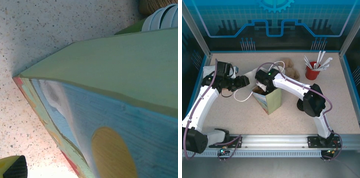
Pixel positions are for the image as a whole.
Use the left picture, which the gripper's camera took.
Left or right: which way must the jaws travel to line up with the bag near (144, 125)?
right
